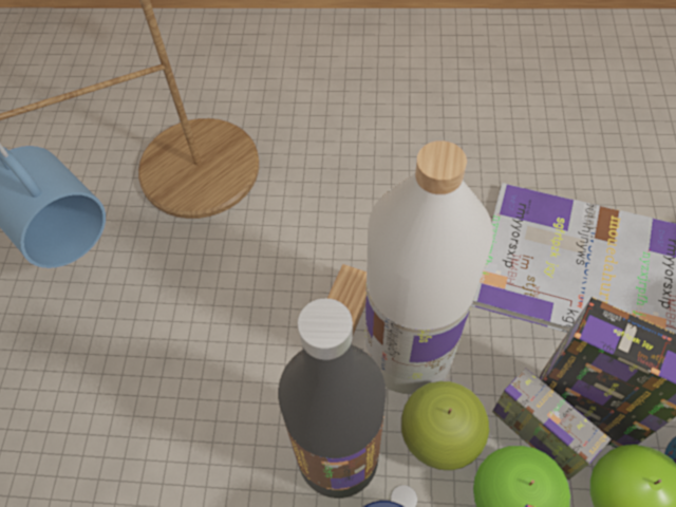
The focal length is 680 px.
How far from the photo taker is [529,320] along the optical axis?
699mm

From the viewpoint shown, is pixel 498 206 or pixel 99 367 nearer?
pixel 99 367

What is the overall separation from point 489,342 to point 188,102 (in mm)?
480

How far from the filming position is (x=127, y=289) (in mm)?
729

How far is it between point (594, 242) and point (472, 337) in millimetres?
170

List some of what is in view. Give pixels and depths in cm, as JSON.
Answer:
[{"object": "mug", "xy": [21, 201], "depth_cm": 60.8}, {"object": "box", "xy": [549, 424], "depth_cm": 58.0}, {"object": "book", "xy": [597, 261], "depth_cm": 71.8}]

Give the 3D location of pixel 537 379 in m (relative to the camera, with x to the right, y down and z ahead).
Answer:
(0.174, 0.110, 0.600)

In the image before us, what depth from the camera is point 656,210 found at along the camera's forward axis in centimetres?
76.4

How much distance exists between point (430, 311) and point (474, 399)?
0.456 ft

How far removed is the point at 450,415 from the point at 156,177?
436 mm

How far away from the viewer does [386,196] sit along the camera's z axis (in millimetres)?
480

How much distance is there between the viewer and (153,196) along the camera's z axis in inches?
30.45

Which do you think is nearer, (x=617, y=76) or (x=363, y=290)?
(x=363, y=290)

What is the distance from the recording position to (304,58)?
0.898 m

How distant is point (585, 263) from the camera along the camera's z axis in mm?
717

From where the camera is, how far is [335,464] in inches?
19.71

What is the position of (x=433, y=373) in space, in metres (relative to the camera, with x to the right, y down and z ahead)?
(0.087, 0.110, 0.623)
